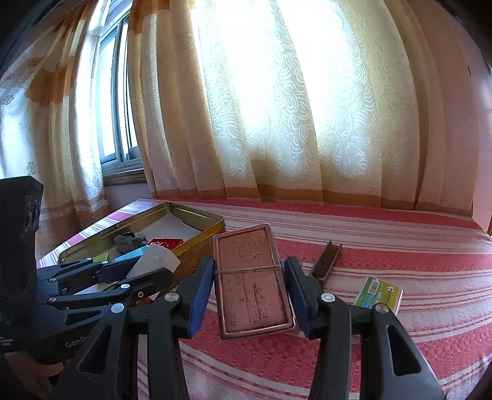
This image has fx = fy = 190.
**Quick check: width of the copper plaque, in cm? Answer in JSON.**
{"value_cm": 4.1}

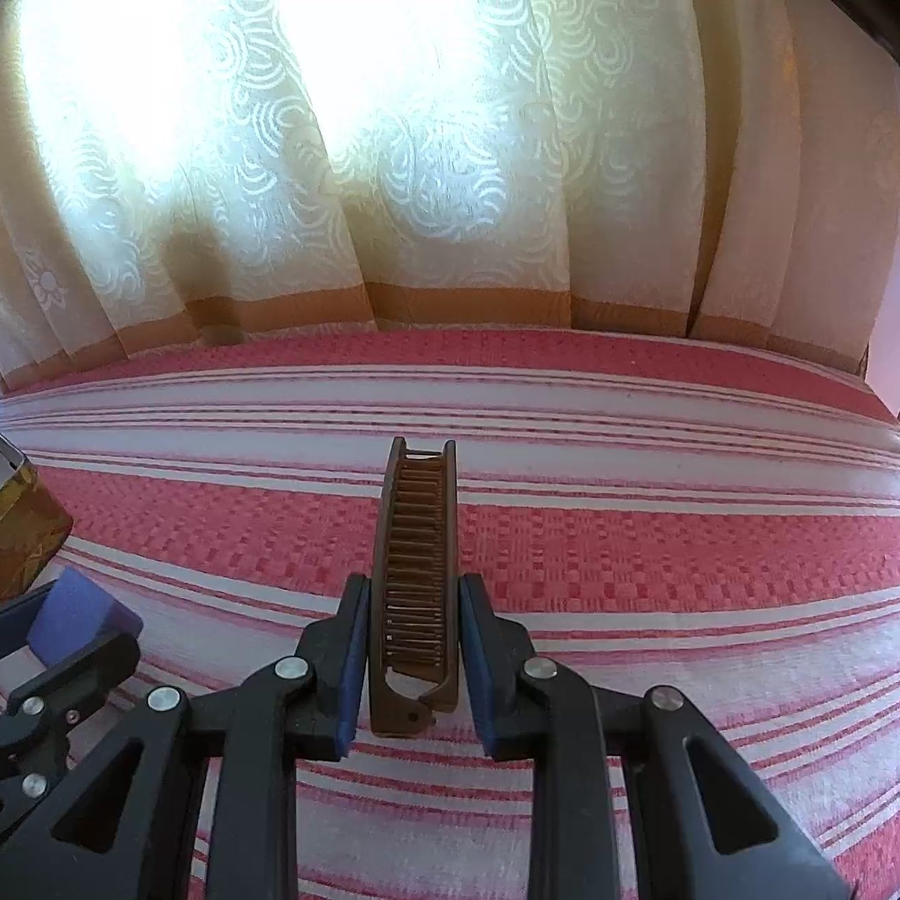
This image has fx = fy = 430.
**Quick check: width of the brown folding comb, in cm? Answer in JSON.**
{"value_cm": 2.4}

